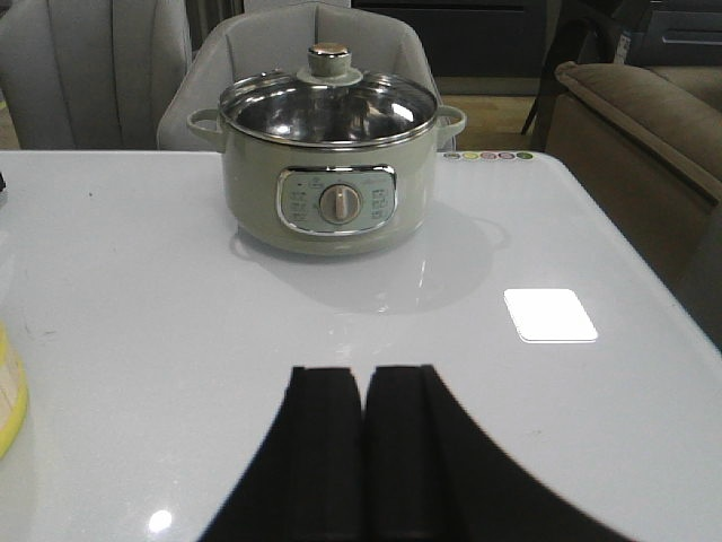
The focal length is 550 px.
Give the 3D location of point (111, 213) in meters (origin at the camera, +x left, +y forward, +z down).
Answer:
(0.298, 0.677, -0.053)

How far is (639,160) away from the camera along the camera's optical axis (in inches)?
49.77

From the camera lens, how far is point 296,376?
11.6cm

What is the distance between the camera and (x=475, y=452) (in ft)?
0.281

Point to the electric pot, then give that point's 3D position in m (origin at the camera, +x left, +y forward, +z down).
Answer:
(327, 169), at (0.028, 0.525, -0.083)

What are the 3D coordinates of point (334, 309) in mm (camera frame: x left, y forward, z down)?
(22, 542, 51)

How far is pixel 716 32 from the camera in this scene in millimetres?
1589

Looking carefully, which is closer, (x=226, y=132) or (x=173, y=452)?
(x=173, y=452)

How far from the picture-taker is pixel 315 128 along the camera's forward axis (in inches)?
21.51

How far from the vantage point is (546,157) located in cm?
84.7

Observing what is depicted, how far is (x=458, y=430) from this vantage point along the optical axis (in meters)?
0.091

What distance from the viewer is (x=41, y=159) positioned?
2.586 feet

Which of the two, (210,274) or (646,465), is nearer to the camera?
(646,465)

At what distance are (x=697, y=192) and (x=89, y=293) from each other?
1.083 m

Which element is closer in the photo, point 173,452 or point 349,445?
point 349,445

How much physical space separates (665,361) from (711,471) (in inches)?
4.44

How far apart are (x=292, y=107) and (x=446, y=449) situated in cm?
52.7

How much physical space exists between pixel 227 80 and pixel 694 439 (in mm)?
813
